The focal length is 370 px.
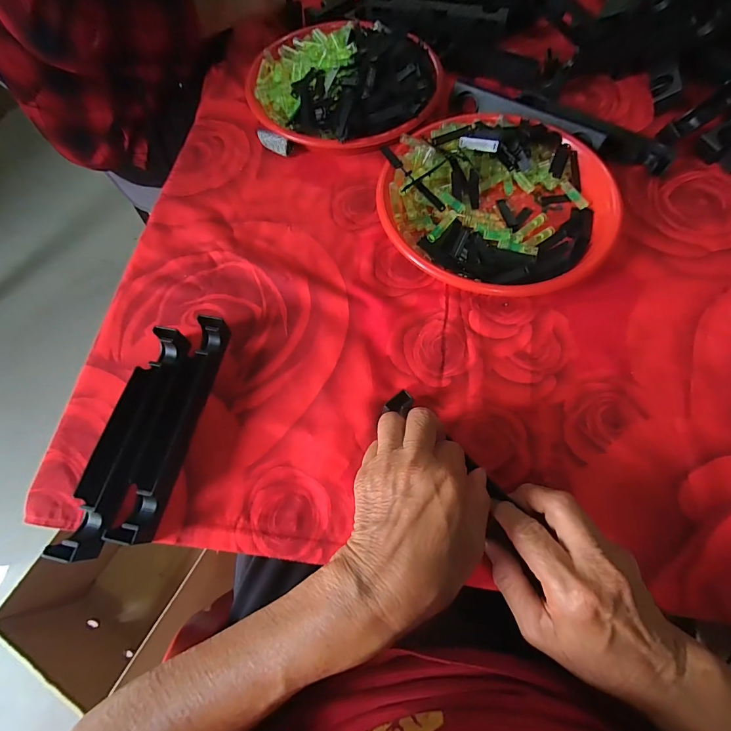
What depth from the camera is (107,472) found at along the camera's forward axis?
29.2 cm

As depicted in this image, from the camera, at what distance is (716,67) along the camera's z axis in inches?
18.33

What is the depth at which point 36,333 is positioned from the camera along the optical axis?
39.62 inches

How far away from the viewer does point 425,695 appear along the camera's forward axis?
22.9 cm

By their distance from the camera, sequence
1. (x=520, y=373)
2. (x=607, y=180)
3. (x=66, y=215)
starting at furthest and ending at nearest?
1. (x=66, y=215)
2. (x=607, y=180)
3. (x=520, y=373)

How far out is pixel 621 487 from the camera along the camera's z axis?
0.305 m

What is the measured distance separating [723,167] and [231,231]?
1.921 feet

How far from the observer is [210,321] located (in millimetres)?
348

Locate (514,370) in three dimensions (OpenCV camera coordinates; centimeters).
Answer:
(14.1, 0.5, 35.0)

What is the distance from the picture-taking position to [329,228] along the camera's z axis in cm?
42.4

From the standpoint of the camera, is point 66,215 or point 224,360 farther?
point 66,215

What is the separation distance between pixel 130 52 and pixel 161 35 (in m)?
0.071

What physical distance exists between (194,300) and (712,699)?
49.4 cm

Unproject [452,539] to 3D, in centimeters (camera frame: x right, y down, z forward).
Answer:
(5.2, 10.4, 22.0)

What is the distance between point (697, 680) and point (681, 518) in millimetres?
117

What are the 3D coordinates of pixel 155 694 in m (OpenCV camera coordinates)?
(-0.119, 0.186, 0.208)

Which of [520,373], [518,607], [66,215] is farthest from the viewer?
[66,215]

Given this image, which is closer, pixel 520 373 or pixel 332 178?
pixel 520 373

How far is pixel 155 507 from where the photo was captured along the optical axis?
11.69 inches

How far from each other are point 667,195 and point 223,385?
0.538 metres

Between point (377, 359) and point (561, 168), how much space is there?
1.012 feet

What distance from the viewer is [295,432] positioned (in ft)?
1.088

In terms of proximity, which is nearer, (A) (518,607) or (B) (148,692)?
(B) (148,692)
